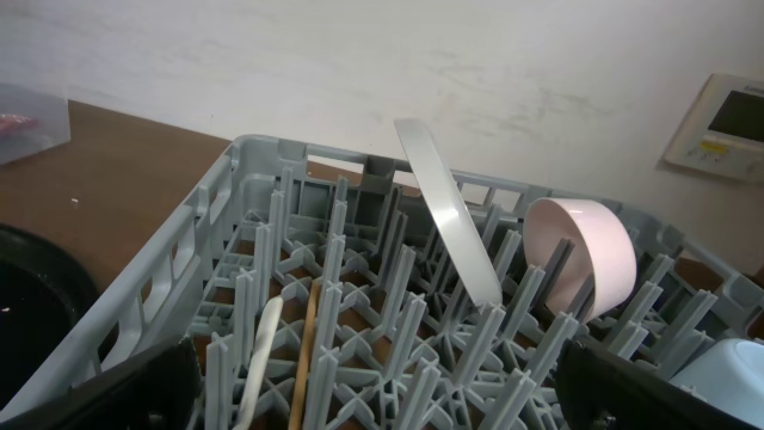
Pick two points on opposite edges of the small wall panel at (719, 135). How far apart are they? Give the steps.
Real size ≈ 13.9 cm
Endpoints: (712, 173), (732, 76)
Size in the image = √((732 - 712)² + (173 - 76)²) = 99 px
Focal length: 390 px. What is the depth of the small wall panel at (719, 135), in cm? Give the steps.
Distance from the camera = focal length × real size / size in the image = 390 × 13.9 / 99 = 54.8 cm
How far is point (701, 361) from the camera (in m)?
0.248
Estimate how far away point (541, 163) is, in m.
0.613
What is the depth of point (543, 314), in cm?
39.4
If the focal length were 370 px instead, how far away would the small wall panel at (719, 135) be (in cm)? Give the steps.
Distance from the camera = focal length × real size / size in the image = 370 × 13.9 / 99 = 51.9 cm
